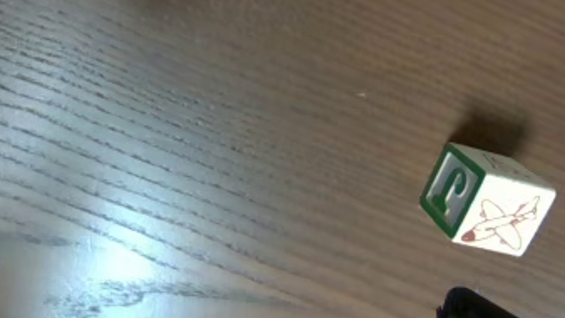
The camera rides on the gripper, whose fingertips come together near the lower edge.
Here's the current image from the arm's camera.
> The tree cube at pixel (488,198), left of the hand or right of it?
For alignment with the tree cube at pixel (488,198), the direction of travel is right.
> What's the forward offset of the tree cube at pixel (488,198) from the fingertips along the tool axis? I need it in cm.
Only counting the approach direction, the tree cube at pixel (488,198) is forward of the fingertip plane by 9.3 centimetres.
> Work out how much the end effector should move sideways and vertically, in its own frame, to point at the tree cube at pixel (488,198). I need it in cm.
The sideways and vertical offset from the gripper's axis to the tree cube at pixel (488,198) is 10.3 centimetres right and 3.8 centimetres down.
